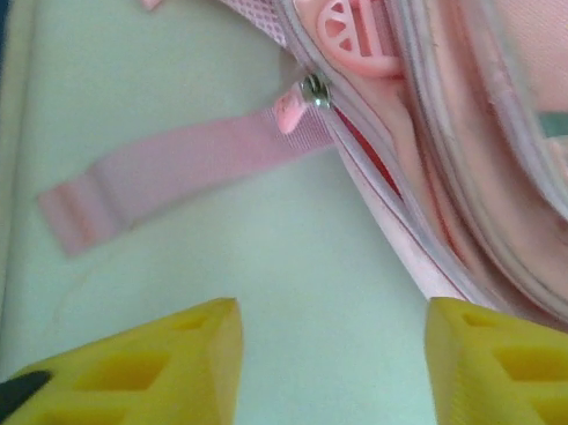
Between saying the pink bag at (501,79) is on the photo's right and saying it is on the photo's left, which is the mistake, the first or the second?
the second
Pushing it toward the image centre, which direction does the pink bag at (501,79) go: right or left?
left
